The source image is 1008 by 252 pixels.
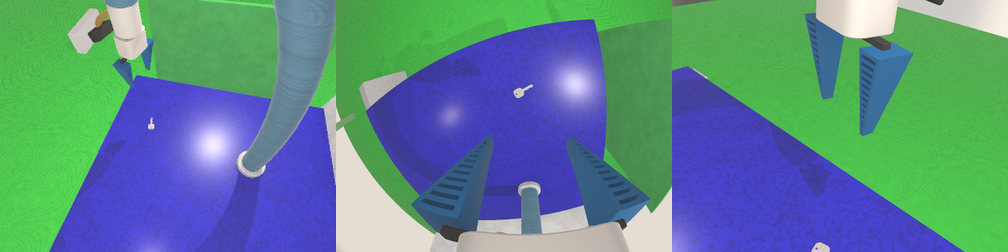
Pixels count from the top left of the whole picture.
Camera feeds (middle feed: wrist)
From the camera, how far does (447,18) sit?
1.01m

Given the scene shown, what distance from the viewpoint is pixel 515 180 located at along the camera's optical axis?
1.659 ft

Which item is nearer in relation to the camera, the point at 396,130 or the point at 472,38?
the point at 396,130

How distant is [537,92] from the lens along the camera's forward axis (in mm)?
353

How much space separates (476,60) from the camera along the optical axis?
0.33 meters

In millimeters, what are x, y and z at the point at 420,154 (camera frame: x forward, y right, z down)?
(504, -347, 117)

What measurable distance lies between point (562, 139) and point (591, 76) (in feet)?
0.69

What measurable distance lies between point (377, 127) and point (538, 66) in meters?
0.72

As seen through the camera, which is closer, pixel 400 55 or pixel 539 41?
pixel 539 41

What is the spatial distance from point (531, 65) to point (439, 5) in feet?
4.64

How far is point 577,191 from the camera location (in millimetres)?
523

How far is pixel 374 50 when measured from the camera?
1164mm

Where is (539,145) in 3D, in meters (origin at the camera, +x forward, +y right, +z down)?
(0.425, 0.110, 0.062)

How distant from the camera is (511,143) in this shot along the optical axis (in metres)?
0.43

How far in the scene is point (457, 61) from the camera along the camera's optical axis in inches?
13.18

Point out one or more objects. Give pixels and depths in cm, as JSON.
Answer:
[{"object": "key", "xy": [520, 91], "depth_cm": 35.3}]

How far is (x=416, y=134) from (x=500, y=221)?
0.62 meters

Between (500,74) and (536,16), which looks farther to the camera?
(536,16)
